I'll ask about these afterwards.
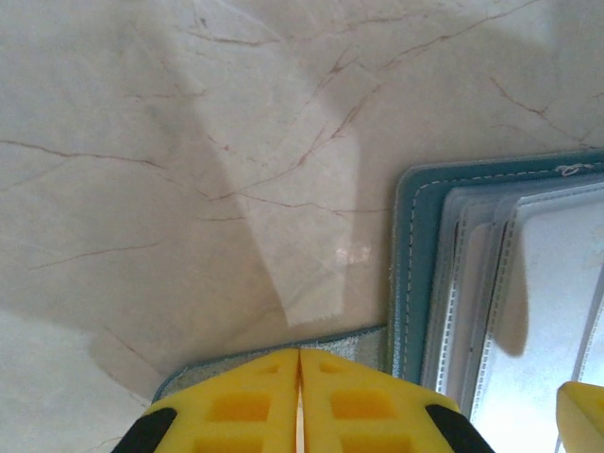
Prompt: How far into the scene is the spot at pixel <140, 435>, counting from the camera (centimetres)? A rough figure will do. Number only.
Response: 6

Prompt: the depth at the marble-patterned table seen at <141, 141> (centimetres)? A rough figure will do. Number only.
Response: 7

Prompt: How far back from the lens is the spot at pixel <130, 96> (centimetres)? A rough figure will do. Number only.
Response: 6

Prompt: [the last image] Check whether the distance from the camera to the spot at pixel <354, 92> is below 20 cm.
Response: yep

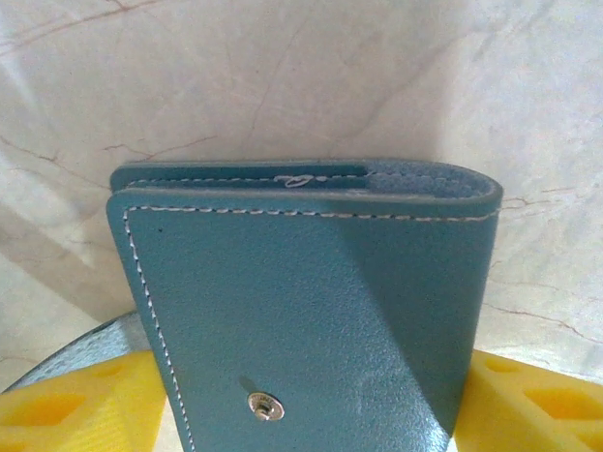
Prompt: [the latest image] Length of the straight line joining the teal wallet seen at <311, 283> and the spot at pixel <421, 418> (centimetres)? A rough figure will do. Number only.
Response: 4

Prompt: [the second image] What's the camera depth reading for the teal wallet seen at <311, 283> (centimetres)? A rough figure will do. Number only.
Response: 7

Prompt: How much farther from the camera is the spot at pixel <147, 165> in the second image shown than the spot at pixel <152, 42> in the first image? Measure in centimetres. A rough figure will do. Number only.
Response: 2

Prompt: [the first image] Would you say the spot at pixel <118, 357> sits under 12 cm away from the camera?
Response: yep

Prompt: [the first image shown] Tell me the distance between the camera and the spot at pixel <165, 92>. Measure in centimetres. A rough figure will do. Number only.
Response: 7

